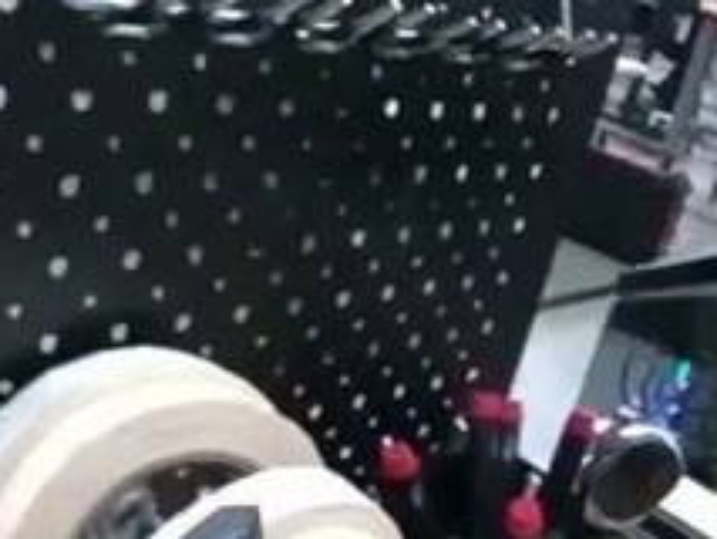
Work out how far the surface at (203,116) is from the surface at (163,126). Use a full sentence. -> The 3D distance between the surface at (203,116) and the surface at (163,126) comes to 14 millimeters.
Distance from the surface at (203,153) to the surface at (122,493)? Use a full sentence. -> From the surface at (122,493) to the surface at (203,153) it is 109 millimeters.
how far away is the surface at (163,126) from the camera in this shot
Use a full sentence. -> The surface at (163,126) appears at a camera distance of 337 millimeters.
As seen in the photo, which lies farther from the camera: the surface at (203,116) or the surface at (419,112)? Use a full sentence. -> Of the surface at (203,116) and the surface at (419,112), the one sitting further away is the surface at (419,112).
